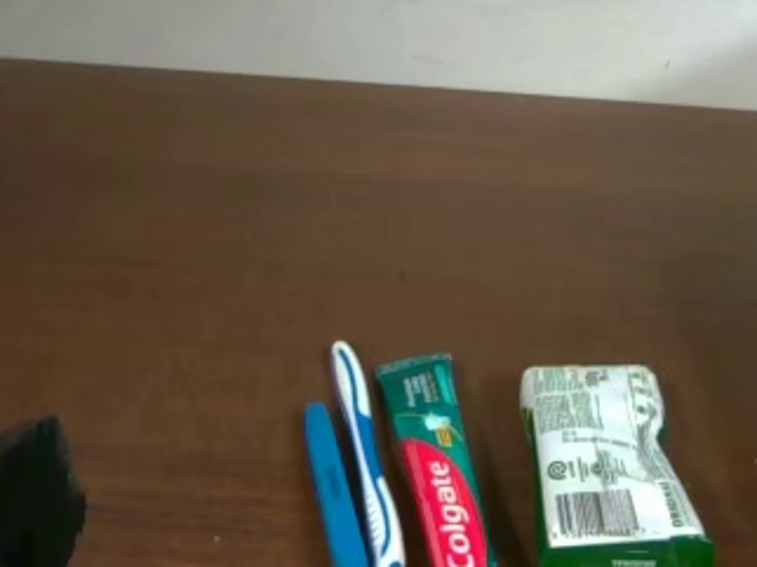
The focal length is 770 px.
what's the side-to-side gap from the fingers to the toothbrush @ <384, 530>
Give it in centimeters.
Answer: left 2.3 centimeters
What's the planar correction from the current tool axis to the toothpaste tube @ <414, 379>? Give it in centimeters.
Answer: left 1.6 centimeters; down 14.8 centimeters
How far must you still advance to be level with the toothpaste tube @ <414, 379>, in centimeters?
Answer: 18.7 centimeters
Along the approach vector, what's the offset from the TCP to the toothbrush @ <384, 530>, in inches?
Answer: 4.4 inches
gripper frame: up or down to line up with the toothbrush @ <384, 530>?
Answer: down
